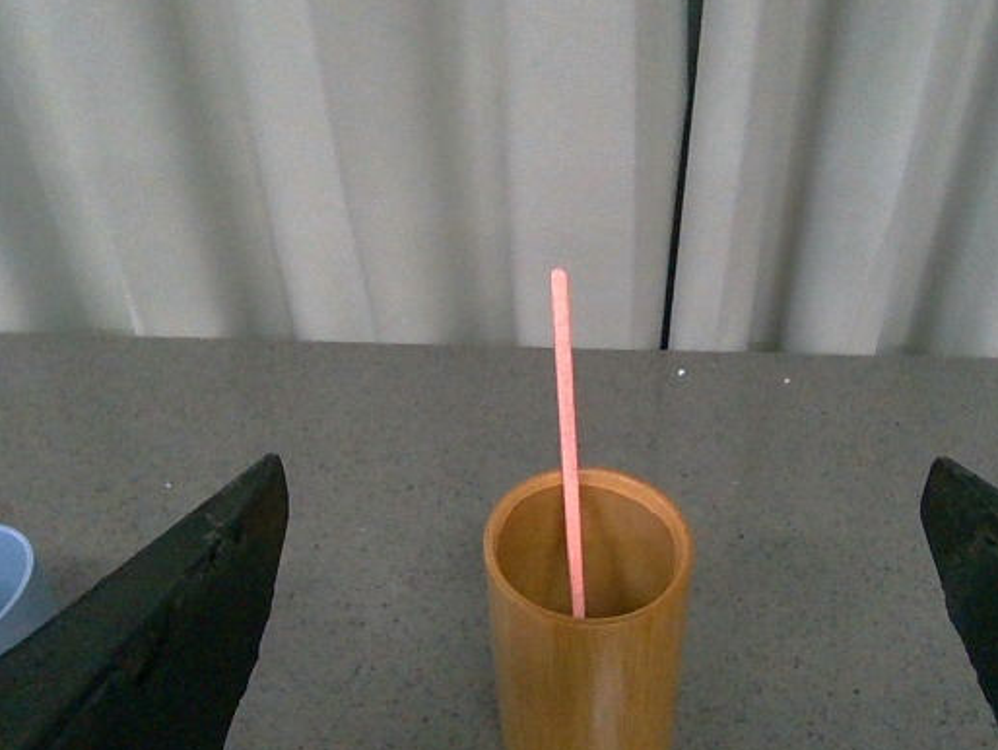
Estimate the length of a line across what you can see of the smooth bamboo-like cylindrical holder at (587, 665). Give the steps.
True size ≈ 7.1 cm
Opposite edges: (492, 614), (684, 614)
Apparent size = 684 − 492 = 192 px
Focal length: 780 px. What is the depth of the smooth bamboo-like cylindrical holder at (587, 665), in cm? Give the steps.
Distance = focal length × true size / apparent size = 780 × 7.1 / 192 = 28.8 cm
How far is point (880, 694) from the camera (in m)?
0.38
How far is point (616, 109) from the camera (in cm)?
54.2
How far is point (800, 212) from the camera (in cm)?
61.7
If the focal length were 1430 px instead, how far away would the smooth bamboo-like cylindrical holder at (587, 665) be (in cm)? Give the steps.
Distance = focal length × true size / apparent size = 1430 × 7.1 / 192 = 52.9 cm
